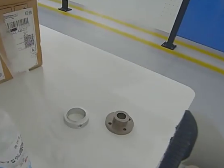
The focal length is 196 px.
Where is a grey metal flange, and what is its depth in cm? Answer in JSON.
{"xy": [119, 123], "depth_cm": 36.2}
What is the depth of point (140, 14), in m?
1.929
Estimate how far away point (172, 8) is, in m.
1.732
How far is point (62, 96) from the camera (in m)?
0.431
